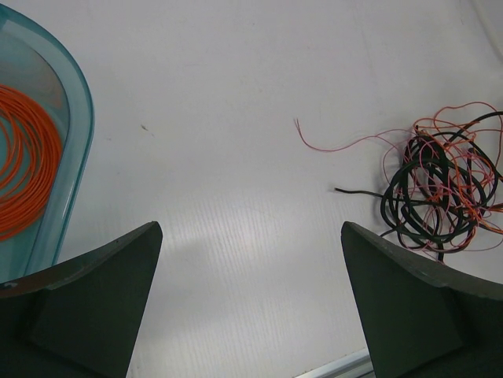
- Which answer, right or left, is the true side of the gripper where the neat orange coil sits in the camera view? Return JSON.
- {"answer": "left"}
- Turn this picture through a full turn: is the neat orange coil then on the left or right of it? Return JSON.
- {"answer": "left"}
